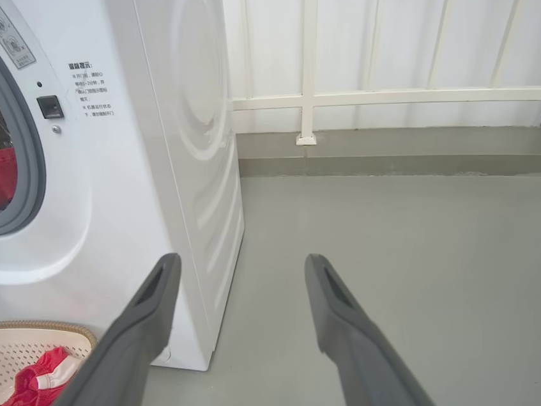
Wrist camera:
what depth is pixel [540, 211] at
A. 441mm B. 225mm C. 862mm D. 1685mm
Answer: C. 862mm
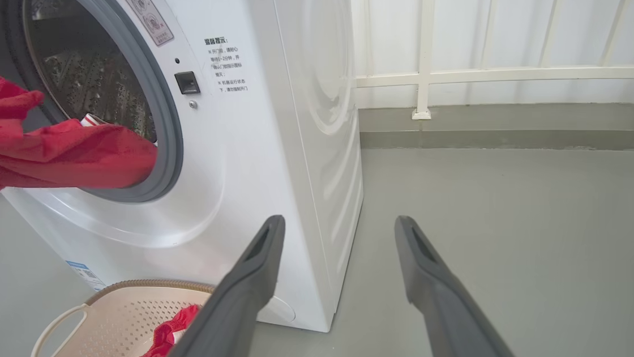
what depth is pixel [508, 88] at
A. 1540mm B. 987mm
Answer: B. 987mm
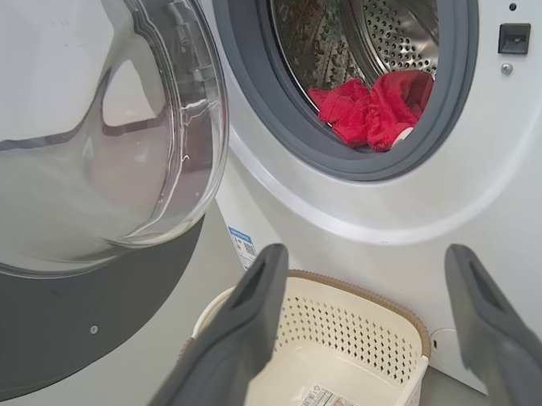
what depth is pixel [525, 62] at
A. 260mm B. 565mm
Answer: A. 260mm
